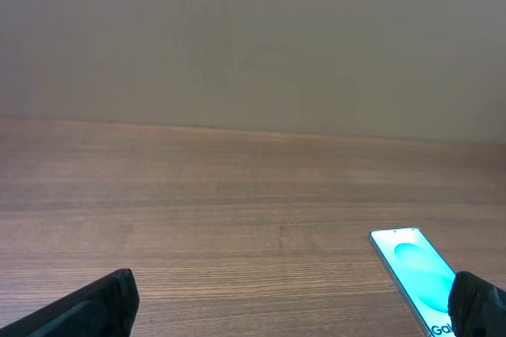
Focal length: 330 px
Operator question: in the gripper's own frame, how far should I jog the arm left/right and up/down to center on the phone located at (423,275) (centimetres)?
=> 13.1 cm right, 17.3 cm down
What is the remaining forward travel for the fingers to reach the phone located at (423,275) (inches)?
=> Approx. 7.2 in
